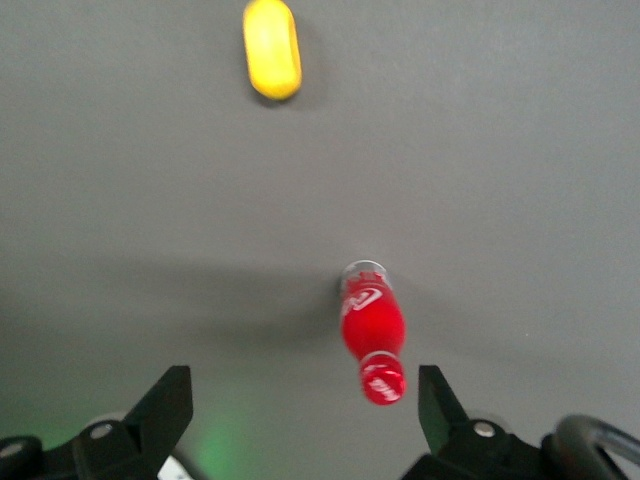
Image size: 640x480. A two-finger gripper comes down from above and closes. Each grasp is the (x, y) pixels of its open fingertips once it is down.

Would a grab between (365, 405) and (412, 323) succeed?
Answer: Yes

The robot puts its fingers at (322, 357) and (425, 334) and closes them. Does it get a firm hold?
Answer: Yes

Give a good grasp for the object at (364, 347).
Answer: [[340, 356], [408, 375]]

